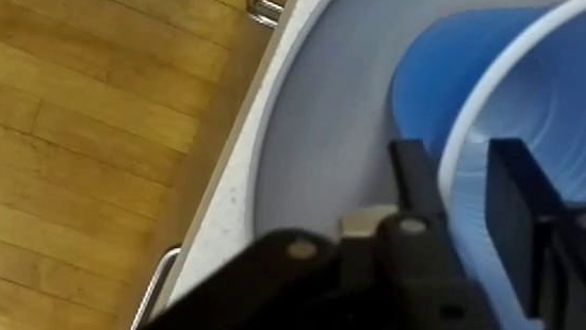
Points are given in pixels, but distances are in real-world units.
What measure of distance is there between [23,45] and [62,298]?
0.404m

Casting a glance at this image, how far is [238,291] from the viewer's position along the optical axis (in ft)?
0.362

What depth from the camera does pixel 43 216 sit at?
1202 mm

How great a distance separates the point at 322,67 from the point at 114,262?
103.2 cm

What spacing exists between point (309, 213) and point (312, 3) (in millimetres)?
74

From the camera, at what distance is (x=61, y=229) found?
121.0 cm

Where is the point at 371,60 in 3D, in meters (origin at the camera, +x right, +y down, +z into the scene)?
(0.027, -0.036, 0.262)

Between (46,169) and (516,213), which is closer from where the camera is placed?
(516,213)

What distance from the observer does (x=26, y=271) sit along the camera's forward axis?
1.231 m

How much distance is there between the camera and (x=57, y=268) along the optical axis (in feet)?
4.041

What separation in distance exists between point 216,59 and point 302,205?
0.881 meters

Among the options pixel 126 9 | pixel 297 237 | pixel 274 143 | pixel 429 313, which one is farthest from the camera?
pixel 126 9

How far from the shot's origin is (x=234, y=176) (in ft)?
0.910

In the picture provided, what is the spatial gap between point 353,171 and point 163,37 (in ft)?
2.905

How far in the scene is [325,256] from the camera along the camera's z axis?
11.8cm

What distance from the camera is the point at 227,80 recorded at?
1.143m

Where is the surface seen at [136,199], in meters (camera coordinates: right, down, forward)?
(-0.237, 0.051, 1.199)

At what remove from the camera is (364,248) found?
4.95 inches

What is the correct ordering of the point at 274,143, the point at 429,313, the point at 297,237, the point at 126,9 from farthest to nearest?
the point at 126,9 → the point at 274,143 → the point at 297,237 → the point at 429,313

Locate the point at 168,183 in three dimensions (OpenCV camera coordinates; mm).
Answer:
(-188, 27, 1193)

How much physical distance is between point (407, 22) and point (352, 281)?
0.514ft

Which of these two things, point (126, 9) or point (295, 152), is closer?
point (295, 152)

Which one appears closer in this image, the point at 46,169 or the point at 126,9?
the point at 126,9
